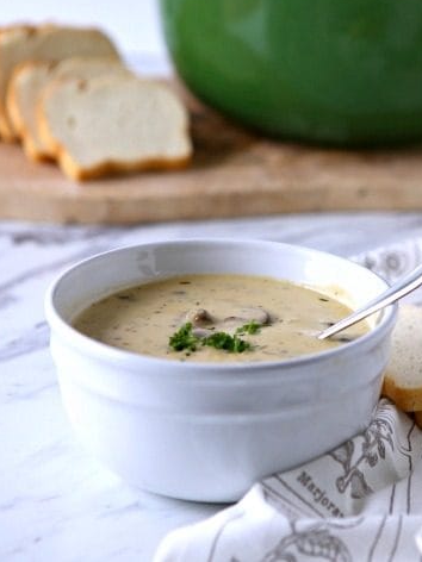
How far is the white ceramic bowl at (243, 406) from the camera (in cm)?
89.4
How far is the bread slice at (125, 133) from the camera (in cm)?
130.7
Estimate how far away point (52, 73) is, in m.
1.336
